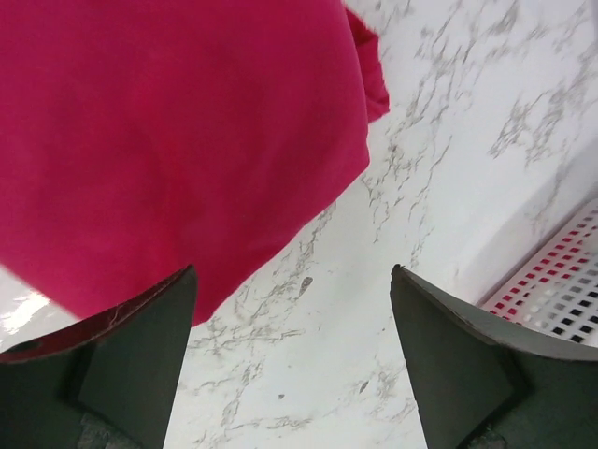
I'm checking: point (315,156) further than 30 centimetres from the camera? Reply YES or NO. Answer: NO.
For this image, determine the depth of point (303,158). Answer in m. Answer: Approximately 0.177 metres.
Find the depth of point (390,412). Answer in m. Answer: Around 0.349 metres.
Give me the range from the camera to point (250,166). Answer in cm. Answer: It's about 16.6 centimetres away.
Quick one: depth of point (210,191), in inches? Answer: That's 6.3 inches.
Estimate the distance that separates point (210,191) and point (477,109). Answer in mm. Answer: Roughly 220 millimetres in a straight line.
